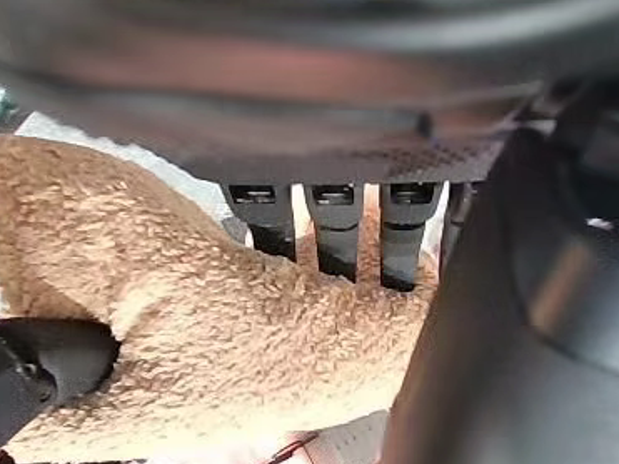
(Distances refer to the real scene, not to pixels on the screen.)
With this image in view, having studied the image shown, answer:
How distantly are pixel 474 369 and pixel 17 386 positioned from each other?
0.341ft

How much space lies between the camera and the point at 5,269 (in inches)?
4.77

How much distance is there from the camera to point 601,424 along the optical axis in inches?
2.20

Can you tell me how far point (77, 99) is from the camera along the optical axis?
68mm

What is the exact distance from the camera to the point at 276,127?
73 mm

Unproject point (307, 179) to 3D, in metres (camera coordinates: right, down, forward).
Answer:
(0.000, -0.009, 0.096)

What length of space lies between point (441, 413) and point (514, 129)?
0.124 ft

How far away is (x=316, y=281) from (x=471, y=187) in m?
0.044

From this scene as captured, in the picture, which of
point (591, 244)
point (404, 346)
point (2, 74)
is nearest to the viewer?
point (591, 244)

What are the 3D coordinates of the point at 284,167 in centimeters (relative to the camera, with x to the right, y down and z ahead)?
(-0.4, -1.1, 9.1)

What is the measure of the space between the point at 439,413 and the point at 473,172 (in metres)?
0.041

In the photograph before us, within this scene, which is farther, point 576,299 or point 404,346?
point 404,346

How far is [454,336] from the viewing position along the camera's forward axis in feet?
0.208

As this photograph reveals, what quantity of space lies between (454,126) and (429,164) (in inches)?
0.60

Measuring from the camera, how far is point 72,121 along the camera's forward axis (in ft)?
0.250

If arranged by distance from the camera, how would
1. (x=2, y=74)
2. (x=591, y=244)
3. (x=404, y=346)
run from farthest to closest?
(x=404, y=346) > (x=2, y=74) > (x=591, y=244)

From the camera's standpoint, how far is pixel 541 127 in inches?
2.36

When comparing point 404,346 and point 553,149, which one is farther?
point 404,346

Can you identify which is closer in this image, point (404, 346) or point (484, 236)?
point (484, 236)

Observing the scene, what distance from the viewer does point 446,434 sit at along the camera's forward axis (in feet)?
0.209

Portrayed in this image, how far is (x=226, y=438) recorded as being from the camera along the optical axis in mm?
122

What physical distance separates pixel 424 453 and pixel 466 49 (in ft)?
0.170

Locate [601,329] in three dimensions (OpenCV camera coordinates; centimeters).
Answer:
(3.1, 1.0, 5.0)
